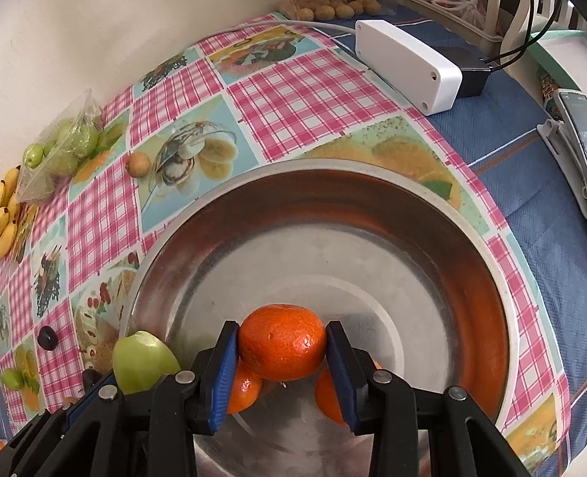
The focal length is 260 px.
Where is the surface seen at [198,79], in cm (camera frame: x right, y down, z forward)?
(-11.1, -19.7, 25.8)

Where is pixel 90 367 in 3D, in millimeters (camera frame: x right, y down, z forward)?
(-190, 117, 164)

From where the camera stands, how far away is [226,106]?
0.23 metres

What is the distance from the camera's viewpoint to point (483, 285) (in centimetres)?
10.8

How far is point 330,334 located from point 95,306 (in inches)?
8.42

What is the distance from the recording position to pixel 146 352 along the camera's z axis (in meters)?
0.11

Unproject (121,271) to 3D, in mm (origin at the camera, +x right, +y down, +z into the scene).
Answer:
(-148, 26, 187)

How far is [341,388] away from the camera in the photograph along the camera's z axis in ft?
0.26

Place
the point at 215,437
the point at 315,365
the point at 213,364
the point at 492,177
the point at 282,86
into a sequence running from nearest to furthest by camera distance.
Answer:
1. the point at 213,364
2. the point at 315,365
3. the point at 215,437
4. the point at 492,177
5. the point at 282,86

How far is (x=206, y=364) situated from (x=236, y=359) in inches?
0.92

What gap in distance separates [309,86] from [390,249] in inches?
6.61

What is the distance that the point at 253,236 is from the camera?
0.17 metres

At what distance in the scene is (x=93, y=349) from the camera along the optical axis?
0.17 metres

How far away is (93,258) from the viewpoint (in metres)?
0.20

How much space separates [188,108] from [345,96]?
0.527 ft

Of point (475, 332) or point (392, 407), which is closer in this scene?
point (392, 407)

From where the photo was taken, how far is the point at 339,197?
150 mm

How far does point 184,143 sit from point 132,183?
66 millimetres

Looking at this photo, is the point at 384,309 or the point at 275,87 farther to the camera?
the point at 275,87

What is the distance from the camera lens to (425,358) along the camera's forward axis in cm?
12.4

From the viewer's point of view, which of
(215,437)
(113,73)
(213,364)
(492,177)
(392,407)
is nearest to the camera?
(392,407)

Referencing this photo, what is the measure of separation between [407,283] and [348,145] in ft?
0.35

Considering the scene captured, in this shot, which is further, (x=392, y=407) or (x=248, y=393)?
(x=248, y=393)
